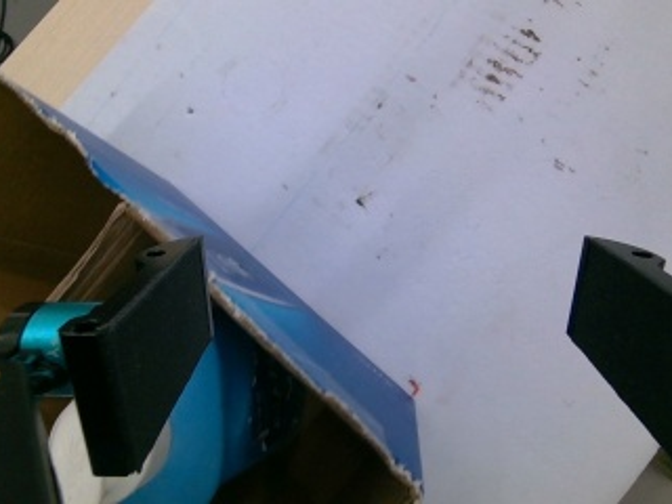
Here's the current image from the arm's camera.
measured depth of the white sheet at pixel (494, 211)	32.4cm
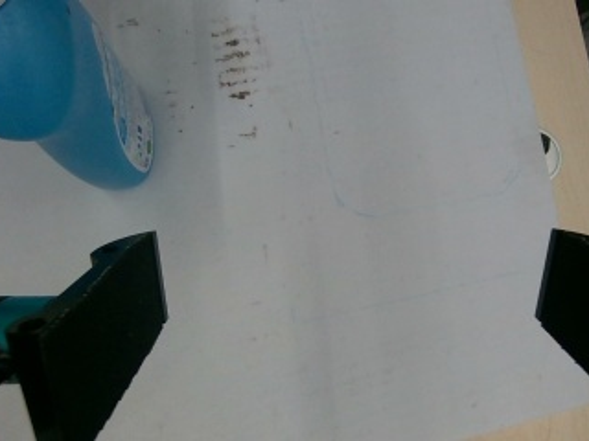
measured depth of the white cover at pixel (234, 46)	33.4cm
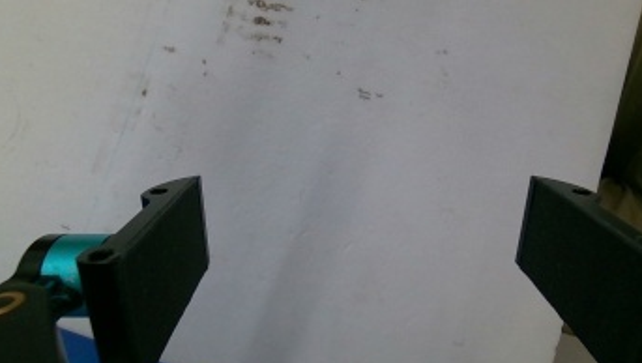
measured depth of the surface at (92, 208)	24.6cm
